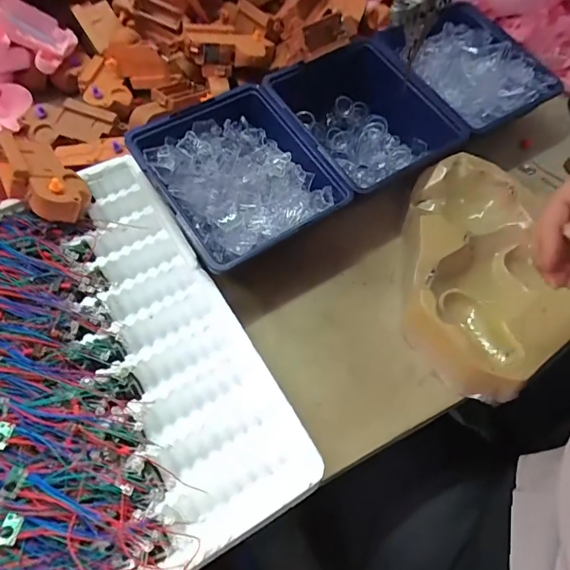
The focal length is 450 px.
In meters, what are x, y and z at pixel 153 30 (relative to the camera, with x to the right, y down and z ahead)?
(-0.157, -0.303, 0.535)

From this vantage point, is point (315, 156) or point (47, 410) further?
point (315, 156)

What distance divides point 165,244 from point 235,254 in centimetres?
7.2

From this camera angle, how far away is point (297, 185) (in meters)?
0.414

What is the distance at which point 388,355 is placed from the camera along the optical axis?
1.217 ft

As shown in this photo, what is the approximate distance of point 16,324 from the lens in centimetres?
32.8

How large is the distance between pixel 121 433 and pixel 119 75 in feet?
1.407

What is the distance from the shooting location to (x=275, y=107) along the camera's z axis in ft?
1.432

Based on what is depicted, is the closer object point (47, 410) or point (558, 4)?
point (47, 410)

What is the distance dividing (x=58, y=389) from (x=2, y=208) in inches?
7.91

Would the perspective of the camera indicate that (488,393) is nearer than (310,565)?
Yes

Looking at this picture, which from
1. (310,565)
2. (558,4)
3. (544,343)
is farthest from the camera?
(310,565)

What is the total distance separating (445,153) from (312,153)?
13.1cm

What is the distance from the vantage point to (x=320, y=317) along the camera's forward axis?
0.384m

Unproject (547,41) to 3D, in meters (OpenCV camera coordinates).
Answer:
(0.332, -0.308, 0.569)

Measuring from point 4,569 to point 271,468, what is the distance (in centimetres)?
15.9

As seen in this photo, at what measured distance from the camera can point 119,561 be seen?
25.4 centimetres

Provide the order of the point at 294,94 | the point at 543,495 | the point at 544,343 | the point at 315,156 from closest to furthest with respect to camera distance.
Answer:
the point at 543,495 → the point at 544,343 → the point at 315,156 → the point at 294,94

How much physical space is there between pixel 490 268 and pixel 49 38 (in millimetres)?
562

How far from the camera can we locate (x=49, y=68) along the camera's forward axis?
19.88 inches

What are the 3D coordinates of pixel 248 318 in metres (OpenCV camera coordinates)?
(-0.031, 0.029, 0.389)

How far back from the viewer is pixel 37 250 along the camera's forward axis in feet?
1.224

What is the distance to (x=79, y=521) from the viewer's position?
260mm
